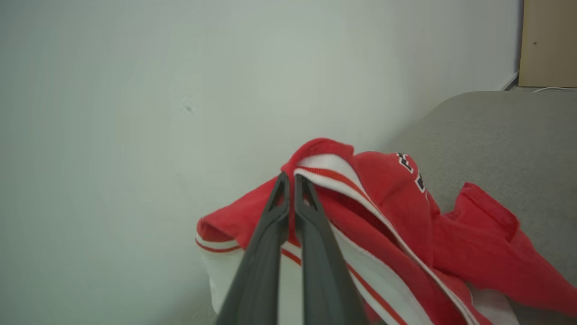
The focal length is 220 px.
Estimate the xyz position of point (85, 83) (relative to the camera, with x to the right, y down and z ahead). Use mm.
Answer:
(-292, -105, 306)

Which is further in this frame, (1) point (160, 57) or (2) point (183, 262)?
(2) point (183, 262)

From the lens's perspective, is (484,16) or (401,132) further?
(484,16)

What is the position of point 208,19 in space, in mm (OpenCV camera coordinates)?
(-133, -231, 366)

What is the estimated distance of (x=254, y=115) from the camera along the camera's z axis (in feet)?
1.406

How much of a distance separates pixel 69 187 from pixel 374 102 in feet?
2.091

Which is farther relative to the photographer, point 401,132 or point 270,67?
point 401,132

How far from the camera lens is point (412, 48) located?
1.973 feet

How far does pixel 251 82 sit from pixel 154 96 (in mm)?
166

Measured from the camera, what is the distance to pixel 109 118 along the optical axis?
1.069 feet

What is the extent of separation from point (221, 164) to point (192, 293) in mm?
264

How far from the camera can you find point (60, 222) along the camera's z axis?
31.4 centimetres

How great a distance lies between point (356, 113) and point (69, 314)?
0.681 m

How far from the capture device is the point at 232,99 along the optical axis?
40.5 cm

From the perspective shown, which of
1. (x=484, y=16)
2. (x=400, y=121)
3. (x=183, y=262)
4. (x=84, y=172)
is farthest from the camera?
(x=484, y=16)

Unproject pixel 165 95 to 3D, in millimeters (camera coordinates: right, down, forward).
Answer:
(-199, -98, 355)

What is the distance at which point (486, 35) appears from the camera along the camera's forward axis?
78.1 cm

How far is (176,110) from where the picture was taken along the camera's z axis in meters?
0.366

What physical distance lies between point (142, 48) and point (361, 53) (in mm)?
453

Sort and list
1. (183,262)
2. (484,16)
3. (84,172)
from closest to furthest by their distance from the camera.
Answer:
(84,172) → (183,262) → (484,16)

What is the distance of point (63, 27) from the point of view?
0.932ft

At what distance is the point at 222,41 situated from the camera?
0.382 m

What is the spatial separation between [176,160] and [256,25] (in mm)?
284
